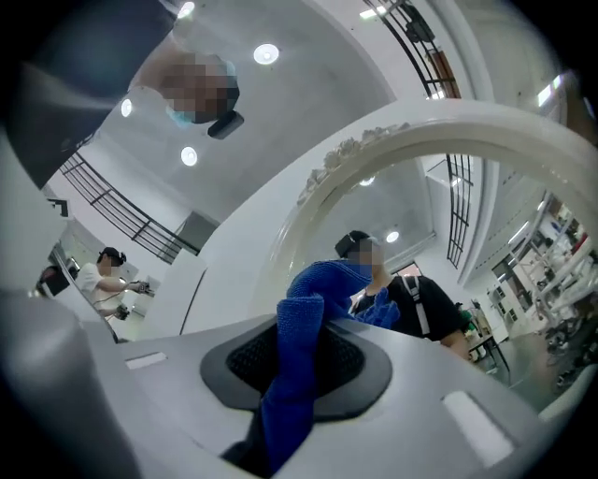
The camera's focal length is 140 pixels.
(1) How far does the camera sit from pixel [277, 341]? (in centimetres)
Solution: 8.0 cm
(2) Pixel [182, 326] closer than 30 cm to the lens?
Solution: no
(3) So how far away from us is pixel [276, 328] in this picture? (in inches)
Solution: 3.4 in
